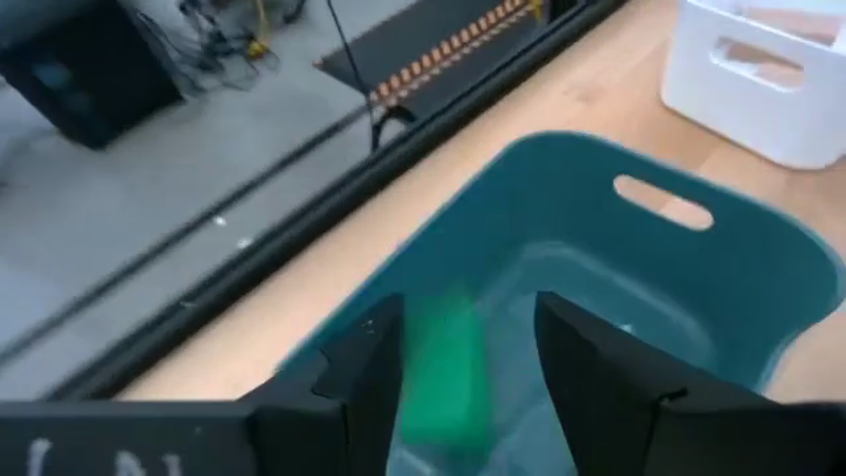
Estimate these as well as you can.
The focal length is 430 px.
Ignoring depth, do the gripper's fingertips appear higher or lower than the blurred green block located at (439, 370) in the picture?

higher

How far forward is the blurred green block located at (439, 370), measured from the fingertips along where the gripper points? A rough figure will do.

3 in

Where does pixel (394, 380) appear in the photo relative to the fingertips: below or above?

below

